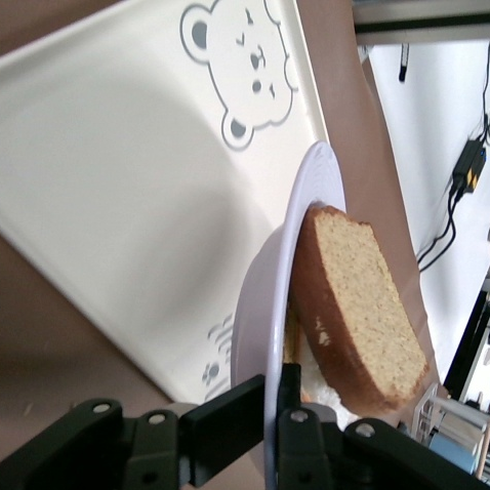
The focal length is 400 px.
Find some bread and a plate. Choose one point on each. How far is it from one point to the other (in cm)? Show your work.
Bread: at (344, 299), depth ≈ 17.0 cm
Plate: at (258, 330), depth ≈ 15.6 cm
Offset in the image plane ≈ 3.7 cm
Depth offset = 17.0 - 15.6 = 1.4 cm
Distance = sqrt(offset in the image plane^2 + depth offset^2) = sqrt(3.7^2 + 1.4^2) = 4.0 cm
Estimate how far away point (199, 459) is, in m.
0.09
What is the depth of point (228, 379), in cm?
37.1
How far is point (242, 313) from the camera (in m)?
0.17
